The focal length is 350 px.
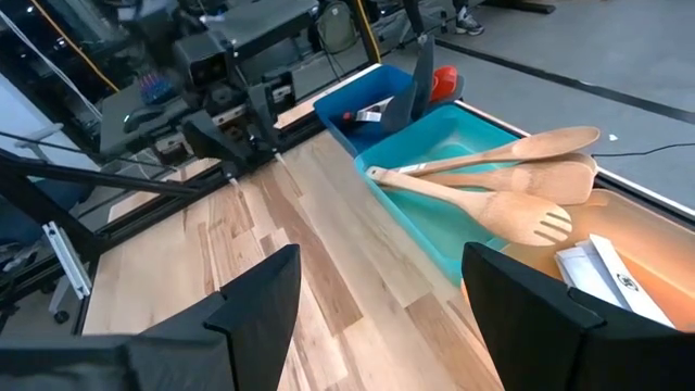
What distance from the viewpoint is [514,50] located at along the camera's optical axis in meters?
2.369

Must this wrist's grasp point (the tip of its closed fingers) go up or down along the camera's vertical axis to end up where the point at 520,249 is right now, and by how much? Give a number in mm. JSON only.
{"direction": "down", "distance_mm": 35}

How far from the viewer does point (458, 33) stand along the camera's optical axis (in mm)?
2896

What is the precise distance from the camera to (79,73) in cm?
289.3

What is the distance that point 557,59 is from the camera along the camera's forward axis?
83.65 inches

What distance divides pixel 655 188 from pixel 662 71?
85.1 centimetres

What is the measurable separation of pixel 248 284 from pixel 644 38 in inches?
105.73

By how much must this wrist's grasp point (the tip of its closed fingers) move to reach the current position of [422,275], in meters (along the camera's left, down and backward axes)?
(-0.073, 0.078, -0.322)

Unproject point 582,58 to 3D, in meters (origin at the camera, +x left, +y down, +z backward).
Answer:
(-1.339, -0.817, -2.047)

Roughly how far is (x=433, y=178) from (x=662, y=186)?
1310 millimetres

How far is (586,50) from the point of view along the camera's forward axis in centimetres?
208.5

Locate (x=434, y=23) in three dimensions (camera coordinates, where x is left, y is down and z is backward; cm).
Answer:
(-69.5, -150.5, -303.0)

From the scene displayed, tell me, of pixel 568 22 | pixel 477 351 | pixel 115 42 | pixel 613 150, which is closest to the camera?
pixel 477 351

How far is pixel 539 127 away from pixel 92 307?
1853 mm

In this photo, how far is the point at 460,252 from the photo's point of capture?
436 mm

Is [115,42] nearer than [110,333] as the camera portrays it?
No

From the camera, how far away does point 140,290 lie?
22.91 inches

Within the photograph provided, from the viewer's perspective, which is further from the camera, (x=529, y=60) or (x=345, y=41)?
(x=345, y=41)

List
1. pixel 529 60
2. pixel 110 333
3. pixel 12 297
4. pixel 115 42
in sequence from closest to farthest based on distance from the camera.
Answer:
pixel 110 333 → pixel 12 297 → pixel 529 60 → pixel 115 42

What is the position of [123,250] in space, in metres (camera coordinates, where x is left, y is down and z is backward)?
(0.457, 0.105, -0.687)

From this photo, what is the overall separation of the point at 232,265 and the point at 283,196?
156 millimetres

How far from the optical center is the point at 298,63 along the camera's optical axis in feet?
11.422

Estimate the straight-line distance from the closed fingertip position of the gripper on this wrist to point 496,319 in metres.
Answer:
0.036

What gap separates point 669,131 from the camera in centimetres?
145.2

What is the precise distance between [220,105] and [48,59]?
3.420m

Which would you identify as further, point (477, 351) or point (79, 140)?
point (79, 140)

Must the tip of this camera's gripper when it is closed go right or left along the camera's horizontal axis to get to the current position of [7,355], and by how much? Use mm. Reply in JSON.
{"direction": "left", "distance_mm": 46}
